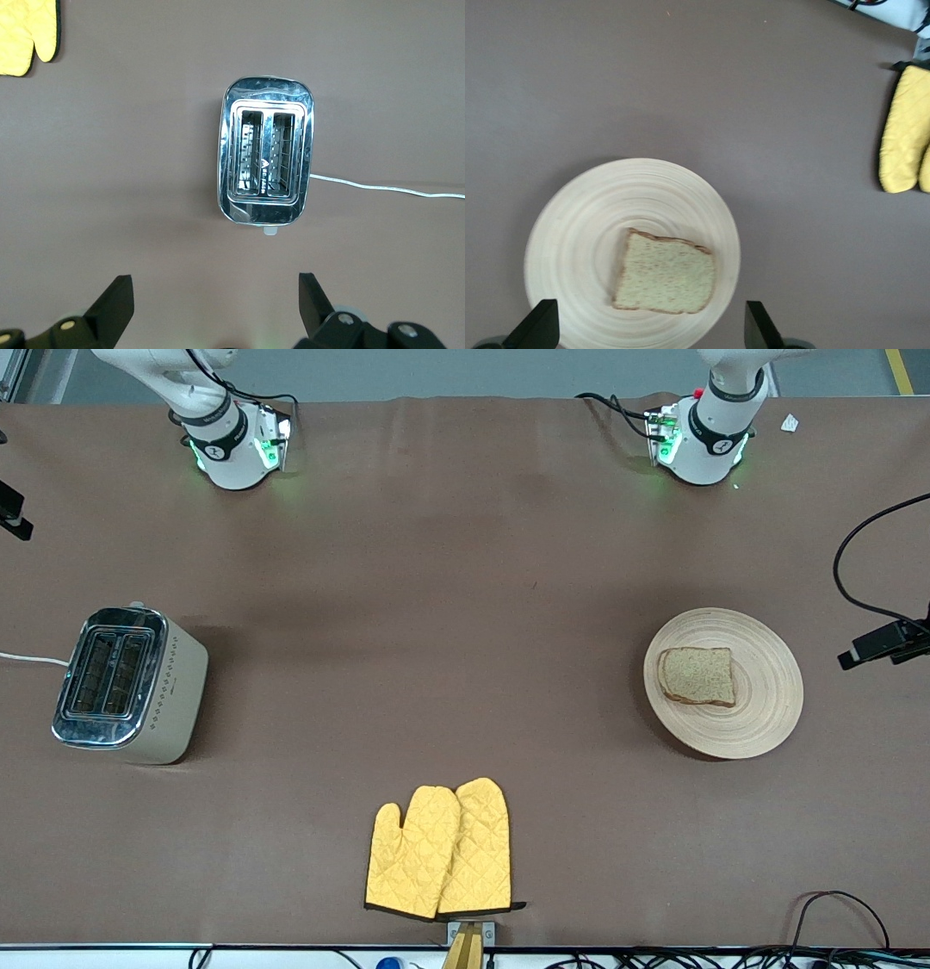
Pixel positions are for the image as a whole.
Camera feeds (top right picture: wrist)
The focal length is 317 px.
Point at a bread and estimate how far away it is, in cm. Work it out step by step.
Position in the image: (665, 273)
Endpoints: (622, 268), (714, 287)
Size in pixels = √((714 - 622)² + (287 - 268)²) = 94 px
Physical size ≈ 14.2 cm
Distance from the camera = focal length · physical size / size in pixels = 317 · 14.2 / 94 = 47.9 cm
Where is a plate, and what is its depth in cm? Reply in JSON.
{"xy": [579, 244], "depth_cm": 44.6}
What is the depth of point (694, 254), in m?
0.472
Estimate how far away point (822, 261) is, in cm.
58.1
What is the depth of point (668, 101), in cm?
46.8
